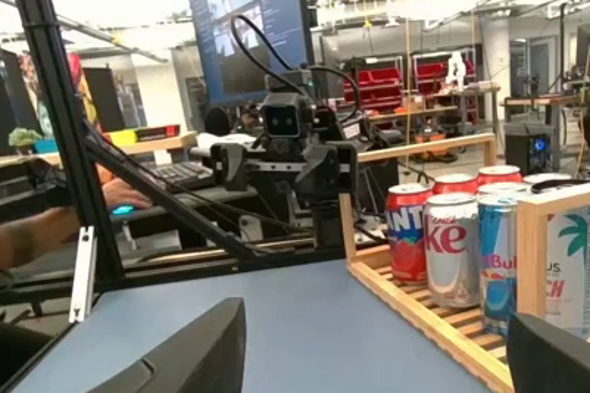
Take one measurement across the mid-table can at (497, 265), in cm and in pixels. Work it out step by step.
Actual size ≈ 13.3 cm
Opposite edges: (497, 196), (497, 333)
Size in pixels = 333 - 196 = 137 px
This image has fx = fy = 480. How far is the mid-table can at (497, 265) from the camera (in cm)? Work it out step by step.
Distance from the camera = focal length * actual size / size in pixels = 480 * 13.3 / 137 = 46.6 cm
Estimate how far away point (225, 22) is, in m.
1.41
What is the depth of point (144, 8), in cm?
440.3
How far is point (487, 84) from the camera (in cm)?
501.2
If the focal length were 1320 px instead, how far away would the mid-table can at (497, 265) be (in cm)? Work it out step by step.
Distance from the camera = focal length * actual size / size in pixels = 1320 * 13.3 / 137 = 128.1 cm
